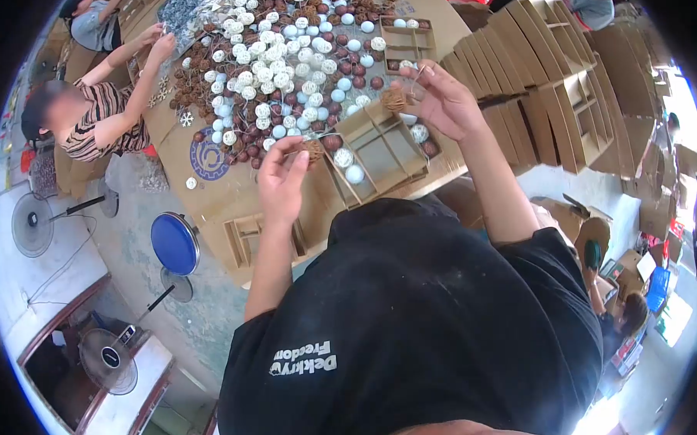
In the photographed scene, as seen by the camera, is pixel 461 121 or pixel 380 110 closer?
pixel 461 121

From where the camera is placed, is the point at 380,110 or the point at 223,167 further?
the point at 223,167

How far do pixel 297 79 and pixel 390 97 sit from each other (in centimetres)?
40.4

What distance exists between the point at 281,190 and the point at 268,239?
81mm

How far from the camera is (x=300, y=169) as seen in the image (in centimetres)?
32.8

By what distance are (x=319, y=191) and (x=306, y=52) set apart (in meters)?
0.421

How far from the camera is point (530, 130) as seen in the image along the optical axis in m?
0.393

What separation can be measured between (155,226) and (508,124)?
1.420m

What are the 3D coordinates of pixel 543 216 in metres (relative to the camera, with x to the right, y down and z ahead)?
(0.873, -0.016, 0.799)

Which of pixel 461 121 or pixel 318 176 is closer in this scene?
pixel 461 121

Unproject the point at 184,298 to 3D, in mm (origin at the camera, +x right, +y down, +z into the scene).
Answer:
(-1439, 689, 1627)

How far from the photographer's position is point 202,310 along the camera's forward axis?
5.515 ft

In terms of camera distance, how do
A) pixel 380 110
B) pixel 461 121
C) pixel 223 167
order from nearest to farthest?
pixel 461 121 < pixel 380 110 < pixel 223 167

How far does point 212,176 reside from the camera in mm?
698

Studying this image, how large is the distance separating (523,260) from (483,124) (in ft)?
0.670

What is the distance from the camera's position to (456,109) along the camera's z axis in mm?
290

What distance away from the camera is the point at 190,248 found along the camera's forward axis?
2.921ft

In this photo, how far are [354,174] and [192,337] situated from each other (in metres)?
2.392

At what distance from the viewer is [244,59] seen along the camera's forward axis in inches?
18.87

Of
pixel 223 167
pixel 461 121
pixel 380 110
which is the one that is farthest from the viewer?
pixel 223 167

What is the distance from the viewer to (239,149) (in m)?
0.660

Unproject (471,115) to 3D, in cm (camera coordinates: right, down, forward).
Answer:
(17.6, -14.9, 28.8)

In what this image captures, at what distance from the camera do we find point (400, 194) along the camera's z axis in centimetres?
70.8
